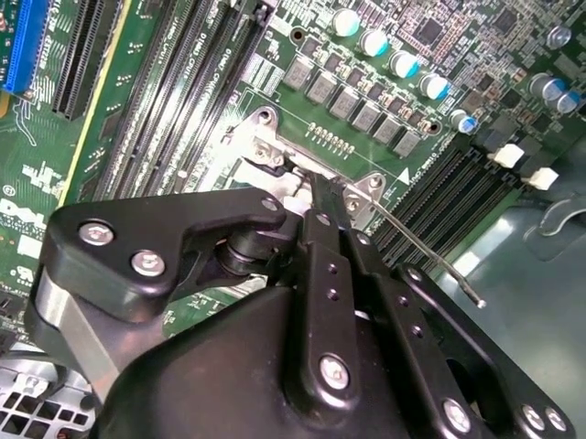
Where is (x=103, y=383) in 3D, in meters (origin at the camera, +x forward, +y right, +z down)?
(0.061, -0.032, 0.028)

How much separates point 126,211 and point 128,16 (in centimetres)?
6.1

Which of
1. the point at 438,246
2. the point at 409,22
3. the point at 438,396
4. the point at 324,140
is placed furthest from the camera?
the point at 438,246

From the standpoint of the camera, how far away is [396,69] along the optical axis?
13.0cm

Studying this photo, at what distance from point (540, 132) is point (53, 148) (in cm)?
20.4

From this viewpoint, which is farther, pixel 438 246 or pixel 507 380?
pixel 438 246

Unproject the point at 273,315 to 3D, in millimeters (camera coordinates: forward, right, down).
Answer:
(77, -4, 21)

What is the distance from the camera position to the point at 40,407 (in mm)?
245

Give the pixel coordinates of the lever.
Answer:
(430, 255)

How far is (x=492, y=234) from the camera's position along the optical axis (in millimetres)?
175

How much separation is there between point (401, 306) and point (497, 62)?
4.19 inches

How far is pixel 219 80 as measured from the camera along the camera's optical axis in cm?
13.7

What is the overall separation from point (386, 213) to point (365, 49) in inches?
2.50

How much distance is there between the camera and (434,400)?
6.5cm

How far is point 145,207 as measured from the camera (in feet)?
0.279

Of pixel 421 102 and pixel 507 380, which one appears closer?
pixel 507 380

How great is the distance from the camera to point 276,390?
6.2cm

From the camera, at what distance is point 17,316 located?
20.0 cm
